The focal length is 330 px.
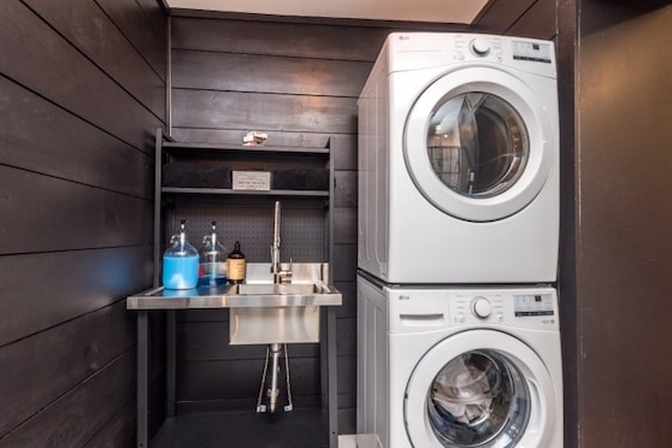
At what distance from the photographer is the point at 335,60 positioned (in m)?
1.86

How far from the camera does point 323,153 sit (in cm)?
163

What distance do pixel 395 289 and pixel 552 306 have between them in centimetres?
54

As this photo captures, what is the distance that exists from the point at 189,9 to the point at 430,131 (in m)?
1.47

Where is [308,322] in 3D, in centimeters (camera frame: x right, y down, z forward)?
(-12, 43, 146)

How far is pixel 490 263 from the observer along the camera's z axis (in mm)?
1168

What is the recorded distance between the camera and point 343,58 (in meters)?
1.86

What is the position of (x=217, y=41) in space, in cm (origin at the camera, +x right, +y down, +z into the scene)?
(-64, -98, 177)

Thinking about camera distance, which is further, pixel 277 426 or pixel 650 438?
pixel 277 426

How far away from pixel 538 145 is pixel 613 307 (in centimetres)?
60

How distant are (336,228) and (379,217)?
59cm

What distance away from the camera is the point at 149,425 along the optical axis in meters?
1.42

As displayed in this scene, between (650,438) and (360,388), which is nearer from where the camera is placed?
(650,438)

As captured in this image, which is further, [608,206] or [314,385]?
[314,385]

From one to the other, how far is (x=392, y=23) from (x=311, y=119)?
714 mm

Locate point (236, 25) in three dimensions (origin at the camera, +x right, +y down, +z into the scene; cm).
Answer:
(-54, -107, 178)

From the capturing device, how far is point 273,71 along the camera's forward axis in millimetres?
1813

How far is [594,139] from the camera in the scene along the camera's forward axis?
115 cm

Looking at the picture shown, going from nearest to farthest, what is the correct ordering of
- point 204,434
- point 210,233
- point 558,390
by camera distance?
point 558,390, point 204,434, point 210,233

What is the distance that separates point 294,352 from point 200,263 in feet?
2.26

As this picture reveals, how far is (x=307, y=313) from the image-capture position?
4.76 ft

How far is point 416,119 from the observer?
3.69 feet

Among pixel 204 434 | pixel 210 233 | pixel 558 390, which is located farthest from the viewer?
pixel 210 233
